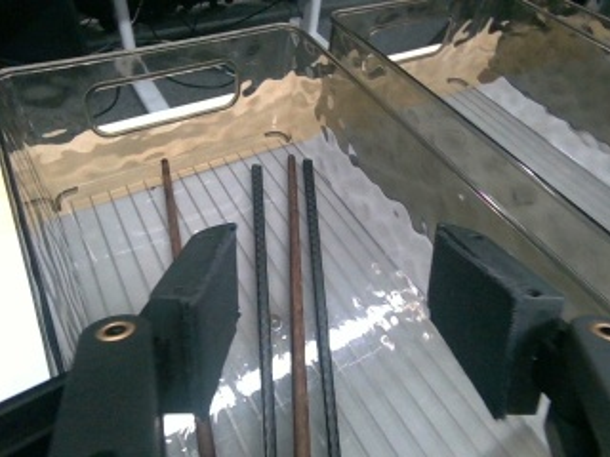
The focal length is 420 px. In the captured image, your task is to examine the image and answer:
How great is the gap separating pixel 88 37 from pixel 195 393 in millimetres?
1744

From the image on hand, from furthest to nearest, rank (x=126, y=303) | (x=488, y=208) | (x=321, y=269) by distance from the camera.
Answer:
(x=321, y=269) → (x=126, y=303) → (x=488, y=208)

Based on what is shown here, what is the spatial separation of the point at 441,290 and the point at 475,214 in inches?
3.22

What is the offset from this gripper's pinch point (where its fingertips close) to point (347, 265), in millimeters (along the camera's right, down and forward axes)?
(15, 12, 108)

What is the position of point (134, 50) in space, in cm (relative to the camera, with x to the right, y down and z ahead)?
(-8.3, -8.7, 19.9)

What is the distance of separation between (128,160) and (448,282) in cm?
20.3

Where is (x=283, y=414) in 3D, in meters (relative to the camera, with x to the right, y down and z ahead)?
(-0.009, 0.078, 0.173)

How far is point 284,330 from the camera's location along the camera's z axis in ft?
0.641

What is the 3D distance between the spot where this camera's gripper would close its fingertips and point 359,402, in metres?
0.095

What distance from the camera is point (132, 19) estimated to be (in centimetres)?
153.7

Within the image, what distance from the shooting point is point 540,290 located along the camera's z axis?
2.85 inches

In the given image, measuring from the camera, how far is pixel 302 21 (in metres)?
1.714

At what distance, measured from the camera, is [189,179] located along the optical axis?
248mm

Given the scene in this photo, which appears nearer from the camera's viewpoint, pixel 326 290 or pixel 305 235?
pixel 326 290

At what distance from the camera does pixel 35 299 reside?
0.114 m

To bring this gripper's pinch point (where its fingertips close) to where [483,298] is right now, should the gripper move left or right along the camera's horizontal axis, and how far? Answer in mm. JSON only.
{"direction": "right", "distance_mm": 27}

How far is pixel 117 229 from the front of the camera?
0.221 metres

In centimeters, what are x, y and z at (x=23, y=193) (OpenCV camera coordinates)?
(-10.2, -1.3, 14.7)

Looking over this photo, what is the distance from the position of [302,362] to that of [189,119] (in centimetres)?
15.3

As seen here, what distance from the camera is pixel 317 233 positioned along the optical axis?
0.761 ft

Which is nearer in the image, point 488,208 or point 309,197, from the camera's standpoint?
point 488,208

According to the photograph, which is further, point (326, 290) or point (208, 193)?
point (208, 193)

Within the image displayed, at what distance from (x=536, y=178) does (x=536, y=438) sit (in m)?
0.111

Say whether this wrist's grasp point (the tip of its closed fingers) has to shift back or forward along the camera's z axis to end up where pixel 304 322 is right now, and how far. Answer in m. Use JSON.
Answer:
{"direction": "forward", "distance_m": 0.085}

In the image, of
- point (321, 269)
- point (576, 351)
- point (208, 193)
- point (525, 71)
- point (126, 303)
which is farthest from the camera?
point (525, 71)

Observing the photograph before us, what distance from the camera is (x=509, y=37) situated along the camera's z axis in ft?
1.060

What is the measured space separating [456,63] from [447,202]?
0.719ft
